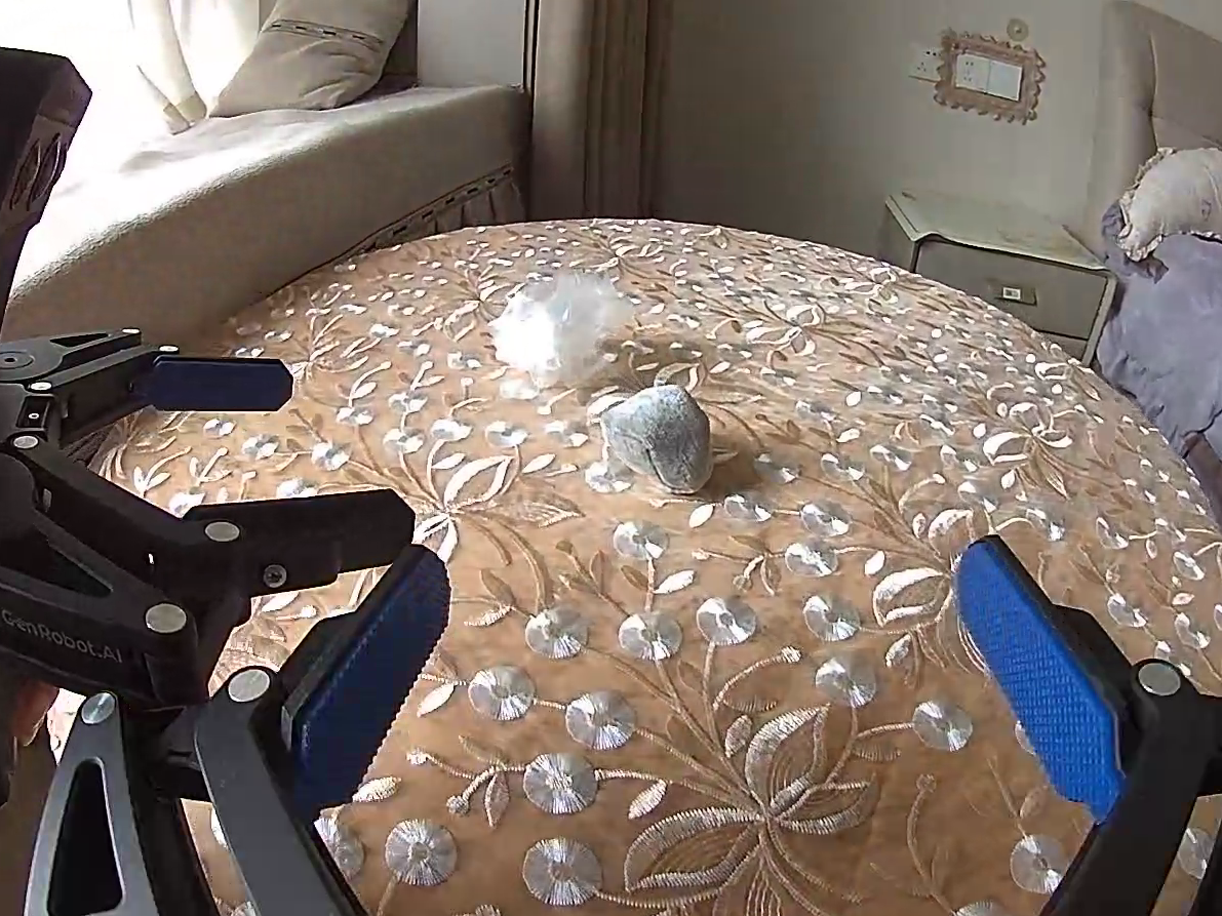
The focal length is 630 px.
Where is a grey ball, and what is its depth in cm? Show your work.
Location: (656, 437)
Edges: (604, 445), (709, 436)
Size in pixels = √((709 − 604)² + (445 − 436)²) = 105 px
True size ≈ 5.1 cm
Distance from the camera = focal length × true size ÷ size in pixels = 630 × 5.1 ÷ 105 = 30.6 cm
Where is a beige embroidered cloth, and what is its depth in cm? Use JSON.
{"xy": [807, 728], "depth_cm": 20.3}
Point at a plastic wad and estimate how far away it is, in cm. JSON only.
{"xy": [556, 324], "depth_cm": 35.8}
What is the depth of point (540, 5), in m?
0.899
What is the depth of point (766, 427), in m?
0.371
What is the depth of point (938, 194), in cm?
143.1
